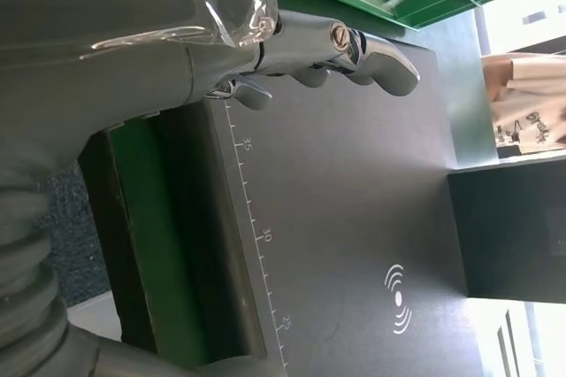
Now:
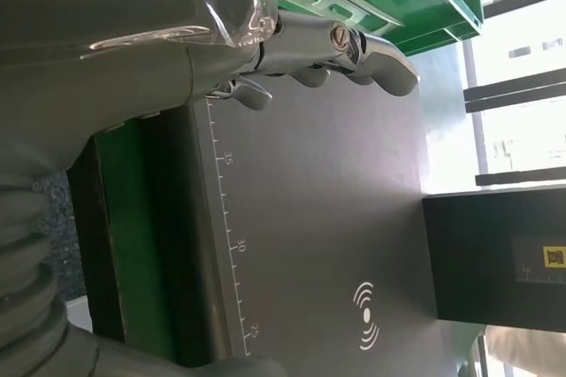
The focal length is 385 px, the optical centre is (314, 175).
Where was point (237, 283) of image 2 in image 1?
[265, 274]
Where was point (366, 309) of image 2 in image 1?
[397, 292]
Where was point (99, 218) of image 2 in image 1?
[118, 214]
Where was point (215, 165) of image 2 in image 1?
[234, 153]
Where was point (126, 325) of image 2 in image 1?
[154, 323]
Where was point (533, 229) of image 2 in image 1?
out of view
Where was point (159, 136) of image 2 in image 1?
[173, 125]
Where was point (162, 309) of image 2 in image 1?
[190, 305]
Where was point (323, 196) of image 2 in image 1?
[347, 177]
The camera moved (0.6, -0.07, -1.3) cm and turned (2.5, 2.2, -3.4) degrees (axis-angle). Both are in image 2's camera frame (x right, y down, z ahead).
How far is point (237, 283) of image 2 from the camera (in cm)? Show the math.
Match in image 1: (265, 274)
Lens distortion: small
Corrected for the turn = (265, 274) rotated by (-2.5, -2.2, 3.4) degrees = (243, 289)
Disparity in x = 243 - 237 = 6 px, too small to triangulate
Depth by eye ≈ 20.8 cm
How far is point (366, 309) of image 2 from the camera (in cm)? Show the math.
Match in image 1: (397, 292)
Lens distortion: small
Corrected for the turn = (397, 292) rotated by (-2.5, -2.2, 3.4) degrees = (375, 314)
Disparity in x = 375 - 366 = 9 px, too small to triangulate
Depth by eye ≈ 31.9 cm
